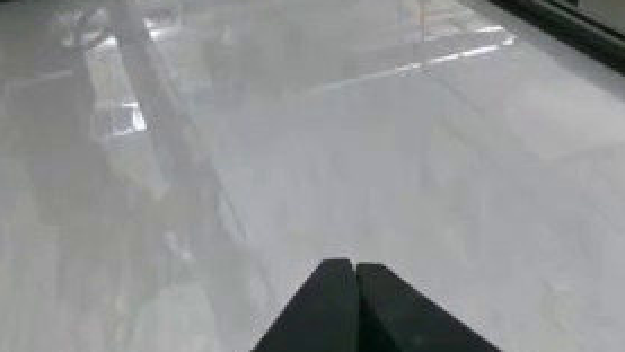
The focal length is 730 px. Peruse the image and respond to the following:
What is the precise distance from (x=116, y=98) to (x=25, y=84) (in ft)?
0.24

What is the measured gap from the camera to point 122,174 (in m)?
0.39

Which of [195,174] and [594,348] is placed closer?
[594,348]

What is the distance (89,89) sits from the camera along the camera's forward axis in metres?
0.48

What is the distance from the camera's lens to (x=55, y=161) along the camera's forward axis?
405mm

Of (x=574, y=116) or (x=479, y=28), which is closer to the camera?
(x=574, y=116)

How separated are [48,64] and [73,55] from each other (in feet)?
0.07

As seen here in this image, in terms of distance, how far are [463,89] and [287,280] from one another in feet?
0.66

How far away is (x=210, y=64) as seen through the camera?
506mm

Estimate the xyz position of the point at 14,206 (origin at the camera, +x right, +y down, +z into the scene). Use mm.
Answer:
(-152, 15, 370)

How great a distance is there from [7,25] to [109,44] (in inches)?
4.34

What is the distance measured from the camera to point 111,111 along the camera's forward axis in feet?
1.49

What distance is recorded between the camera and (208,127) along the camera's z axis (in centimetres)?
43.0

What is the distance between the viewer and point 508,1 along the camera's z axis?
0.57 metres

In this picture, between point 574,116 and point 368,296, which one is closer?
point 368,296

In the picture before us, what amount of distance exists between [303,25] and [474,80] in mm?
154

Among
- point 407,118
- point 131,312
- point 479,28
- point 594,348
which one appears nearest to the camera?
point 594,348

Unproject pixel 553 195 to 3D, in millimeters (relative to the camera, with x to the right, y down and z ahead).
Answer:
(115, 9, 356)

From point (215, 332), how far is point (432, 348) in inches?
8.73

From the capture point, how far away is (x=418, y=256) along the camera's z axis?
32.3cm

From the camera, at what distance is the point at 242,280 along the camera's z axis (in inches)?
12.40

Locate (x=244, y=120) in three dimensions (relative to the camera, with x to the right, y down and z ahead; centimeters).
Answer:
(-4.1, -3.3, 43.6)

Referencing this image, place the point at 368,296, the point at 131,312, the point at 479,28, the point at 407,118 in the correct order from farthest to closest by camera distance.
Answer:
the point at 479,28 > the point at 407,118 > the point at 131,312 > the point at 368,296
